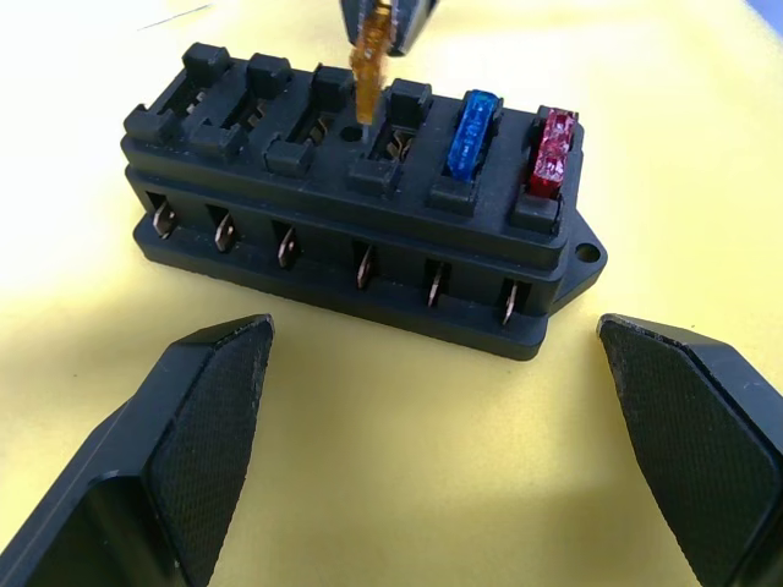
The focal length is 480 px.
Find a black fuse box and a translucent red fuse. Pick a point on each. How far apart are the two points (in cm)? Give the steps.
Black fuse box: pixel (262, 188), depth: about 9.3 cm
Translucent red fuse: pixel (560, 121), depth: about 9.0 cm
Offset in the image plane: about 5.8 cm
Depth offset = 9.3 - 9.0 = 0.3 cm
Distance = sqrt(offset in the image plane^2 + depth offset^2) = sqrt(5.8^2 + 0.3^2) = 5.8 cm
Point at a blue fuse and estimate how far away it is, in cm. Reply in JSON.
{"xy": [482, 103], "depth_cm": 9.2}
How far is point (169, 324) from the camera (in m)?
0.108
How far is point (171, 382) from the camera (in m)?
0.067
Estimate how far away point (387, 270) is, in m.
0.100
